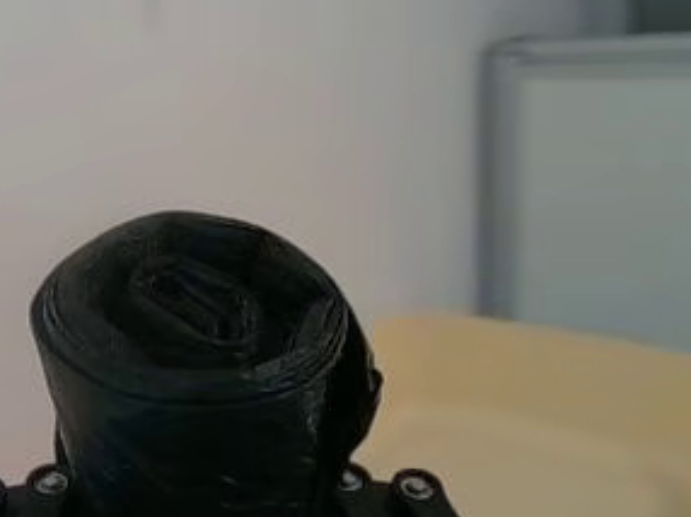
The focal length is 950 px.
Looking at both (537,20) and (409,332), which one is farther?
(537,20)

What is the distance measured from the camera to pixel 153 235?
0.14 metres

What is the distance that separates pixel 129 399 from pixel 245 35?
44.9cm

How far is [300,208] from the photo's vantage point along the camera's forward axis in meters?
0.63

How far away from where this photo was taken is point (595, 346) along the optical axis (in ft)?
2.25

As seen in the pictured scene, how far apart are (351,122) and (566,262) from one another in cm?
35.1

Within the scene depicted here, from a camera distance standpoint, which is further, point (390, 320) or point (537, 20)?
point (537, 20)

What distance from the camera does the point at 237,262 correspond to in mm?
145

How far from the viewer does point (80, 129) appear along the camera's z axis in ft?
1.50

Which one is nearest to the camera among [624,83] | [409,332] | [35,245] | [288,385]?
[288,385]

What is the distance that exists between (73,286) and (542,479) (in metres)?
0.57

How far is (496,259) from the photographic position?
95.9cm

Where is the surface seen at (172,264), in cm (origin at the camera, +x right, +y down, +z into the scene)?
(-2.6, 0.1, 14.2)

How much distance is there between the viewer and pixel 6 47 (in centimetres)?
40.8

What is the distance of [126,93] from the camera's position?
478mm

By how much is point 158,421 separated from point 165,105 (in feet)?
1.31

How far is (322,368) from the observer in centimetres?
13.3

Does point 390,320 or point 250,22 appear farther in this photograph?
point 390,320

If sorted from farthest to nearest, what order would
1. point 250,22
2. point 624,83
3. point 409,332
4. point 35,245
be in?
point 624,83 → point 409,332 → point 250,22 → point 35,245

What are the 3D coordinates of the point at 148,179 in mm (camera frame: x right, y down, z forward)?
(-106, -42, 505)

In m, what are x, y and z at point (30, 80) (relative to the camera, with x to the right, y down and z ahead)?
(-0.143, -0.082, 0.422)

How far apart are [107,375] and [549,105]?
824mm

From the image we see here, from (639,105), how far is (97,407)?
0.82m
